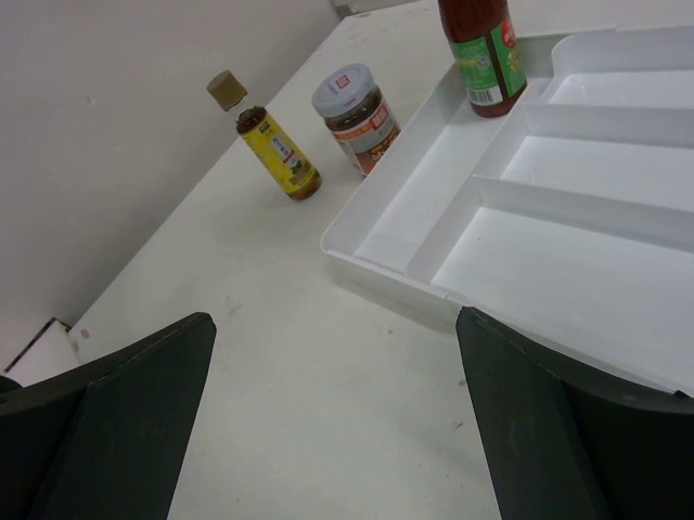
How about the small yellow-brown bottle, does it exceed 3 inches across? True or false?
False.
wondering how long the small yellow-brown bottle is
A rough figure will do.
About 6 inches.
